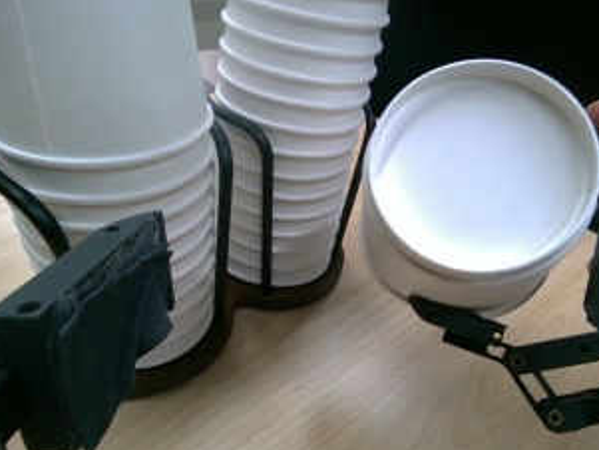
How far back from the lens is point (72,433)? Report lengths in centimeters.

6.8cm

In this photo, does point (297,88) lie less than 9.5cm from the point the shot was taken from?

no

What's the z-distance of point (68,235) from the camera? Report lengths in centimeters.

17.3cm

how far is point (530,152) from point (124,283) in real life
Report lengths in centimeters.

10.8cm

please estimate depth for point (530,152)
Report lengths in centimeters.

11.7cm

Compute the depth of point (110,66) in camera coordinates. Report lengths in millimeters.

148mm

